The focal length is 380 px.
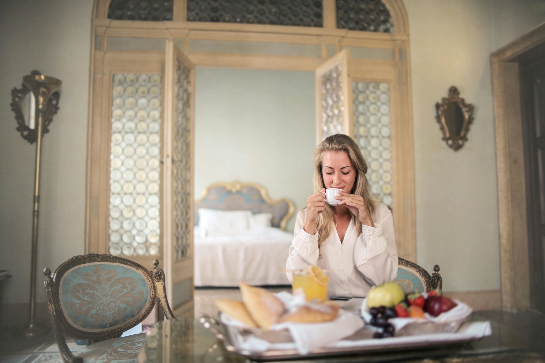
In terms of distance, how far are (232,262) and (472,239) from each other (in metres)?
2.77

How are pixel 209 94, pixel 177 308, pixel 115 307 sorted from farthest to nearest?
pixel 209 94
pixel 177 308
pixel 115 307

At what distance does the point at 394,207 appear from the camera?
3.83m

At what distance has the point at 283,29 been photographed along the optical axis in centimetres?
385

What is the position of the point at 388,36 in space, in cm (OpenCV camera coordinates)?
(122, -151, 394)

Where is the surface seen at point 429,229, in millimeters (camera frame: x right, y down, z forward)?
(1582, 481, 3799)

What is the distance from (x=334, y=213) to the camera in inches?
68.9

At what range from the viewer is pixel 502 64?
3867 mm

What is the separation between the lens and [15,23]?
3.49 metres

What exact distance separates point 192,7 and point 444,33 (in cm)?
261

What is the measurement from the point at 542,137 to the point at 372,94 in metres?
1.67

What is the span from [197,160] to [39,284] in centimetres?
359

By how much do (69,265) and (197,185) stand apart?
5.02 m

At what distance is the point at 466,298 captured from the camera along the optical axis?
3.75 metres

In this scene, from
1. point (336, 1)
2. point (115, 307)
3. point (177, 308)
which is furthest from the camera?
point (336, 1)

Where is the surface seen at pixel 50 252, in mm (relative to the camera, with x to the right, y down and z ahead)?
(-2006, 636, 3396)

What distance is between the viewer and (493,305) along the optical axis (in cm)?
379

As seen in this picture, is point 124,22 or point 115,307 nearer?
point 115,307

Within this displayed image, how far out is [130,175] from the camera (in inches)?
143

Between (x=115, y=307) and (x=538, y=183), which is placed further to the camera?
(x=538, y=183)

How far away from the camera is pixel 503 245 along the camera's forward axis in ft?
12.5

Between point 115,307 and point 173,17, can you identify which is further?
point 173,17

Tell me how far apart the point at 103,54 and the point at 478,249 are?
420cm
